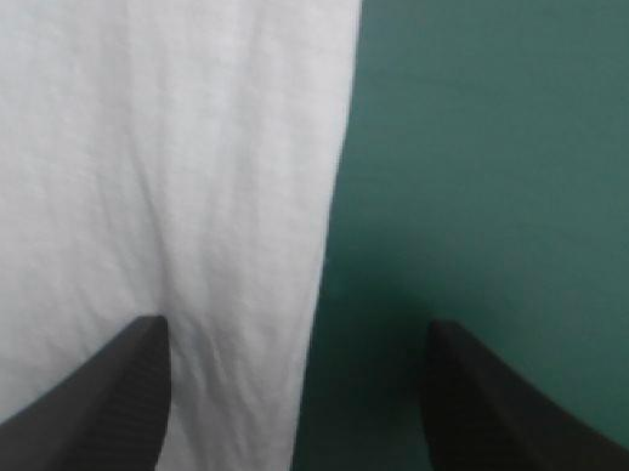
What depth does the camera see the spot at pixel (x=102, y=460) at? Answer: ~8.6cm.
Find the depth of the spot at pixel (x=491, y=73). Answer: ~12.3cm.
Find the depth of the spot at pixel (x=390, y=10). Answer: ~11.9cm.
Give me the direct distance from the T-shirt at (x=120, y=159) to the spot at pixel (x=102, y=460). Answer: ~5.5cm.
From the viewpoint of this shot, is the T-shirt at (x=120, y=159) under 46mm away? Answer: No.
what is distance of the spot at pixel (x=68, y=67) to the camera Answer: ~11.1cm.
